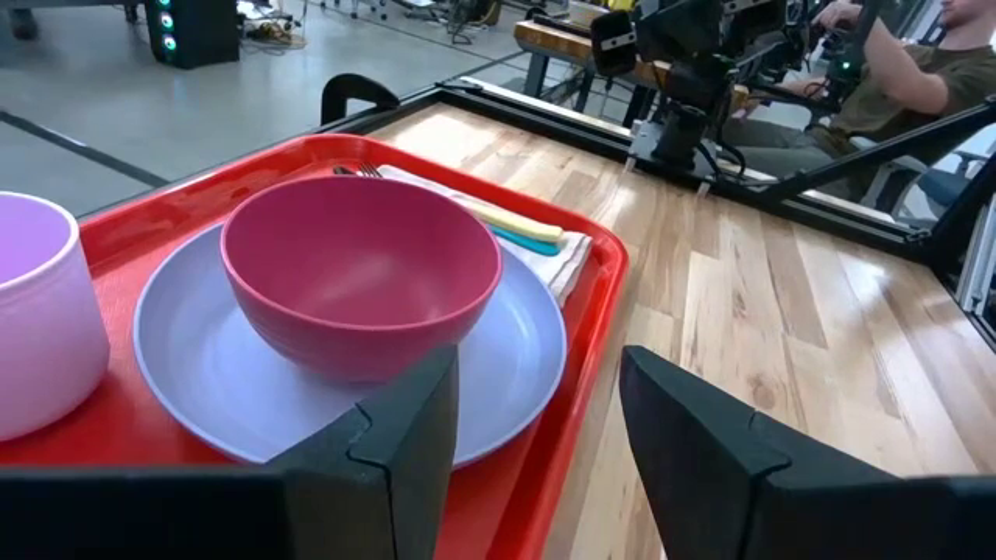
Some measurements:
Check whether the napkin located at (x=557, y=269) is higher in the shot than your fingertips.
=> yes
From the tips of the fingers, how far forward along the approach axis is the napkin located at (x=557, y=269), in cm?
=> 32
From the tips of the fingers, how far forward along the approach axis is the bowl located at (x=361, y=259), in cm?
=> 23
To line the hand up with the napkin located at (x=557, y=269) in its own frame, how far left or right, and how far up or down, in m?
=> right: 0.04, down: 0.08
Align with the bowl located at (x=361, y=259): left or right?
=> left
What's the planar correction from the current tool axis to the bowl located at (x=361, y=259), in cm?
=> left: 10, down: 4
